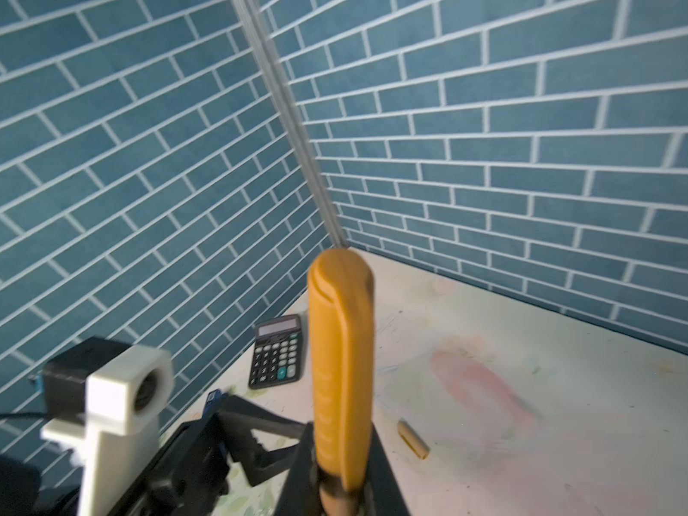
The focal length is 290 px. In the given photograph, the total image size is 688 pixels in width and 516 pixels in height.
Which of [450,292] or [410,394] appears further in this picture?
[450,292]

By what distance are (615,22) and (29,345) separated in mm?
867

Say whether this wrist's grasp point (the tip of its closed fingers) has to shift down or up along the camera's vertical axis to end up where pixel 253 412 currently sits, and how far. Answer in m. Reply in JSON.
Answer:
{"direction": "down", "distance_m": 0.047}

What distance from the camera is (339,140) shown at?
0.647 meters

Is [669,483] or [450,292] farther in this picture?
[450,292]

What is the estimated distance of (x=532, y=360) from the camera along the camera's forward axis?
18.57 inches

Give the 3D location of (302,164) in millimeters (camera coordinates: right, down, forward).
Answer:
(-106, -221, 748)

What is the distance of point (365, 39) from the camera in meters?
0.471

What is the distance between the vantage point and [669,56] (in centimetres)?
28.1

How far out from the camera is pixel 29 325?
456 mm

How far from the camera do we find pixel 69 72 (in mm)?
435

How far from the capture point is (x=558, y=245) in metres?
0.455

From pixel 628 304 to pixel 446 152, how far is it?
1.108 feet

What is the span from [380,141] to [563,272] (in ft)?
1.229

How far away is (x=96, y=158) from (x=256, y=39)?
14.50 inches

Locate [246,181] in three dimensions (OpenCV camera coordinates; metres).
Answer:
(-0.223, -0.161, 0.662)

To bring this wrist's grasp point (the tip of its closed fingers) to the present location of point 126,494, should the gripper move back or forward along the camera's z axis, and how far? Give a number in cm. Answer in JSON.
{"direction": "forward", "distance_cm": 5.3}

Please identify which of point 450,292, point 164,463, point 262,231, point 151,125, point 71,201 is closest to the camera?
point 164,463

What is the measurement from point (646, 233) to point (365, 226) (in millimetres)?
514

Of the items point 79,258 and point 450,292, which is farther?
point 450,292

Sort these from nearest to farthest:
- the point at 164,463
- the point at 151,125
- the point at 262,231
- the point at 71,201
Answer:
the point at 164,463, the point at 71,201, the point at 151,125, the point at 262,231

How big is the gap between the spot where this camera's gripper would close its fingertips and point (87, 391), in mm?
110

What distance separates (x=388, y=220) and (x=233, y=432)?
56.7 centimetres

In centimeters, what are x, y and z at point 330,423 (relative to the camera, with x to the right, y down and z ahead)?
(-0.3, 3.3, 6.1)

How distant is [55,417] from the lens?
0.126m

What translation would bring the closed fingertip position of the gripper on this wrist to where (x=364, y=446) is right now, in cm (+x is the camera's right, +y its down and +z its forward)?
(0.8, -1.5, -2.8)

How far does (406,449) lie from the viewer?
0.432 metres
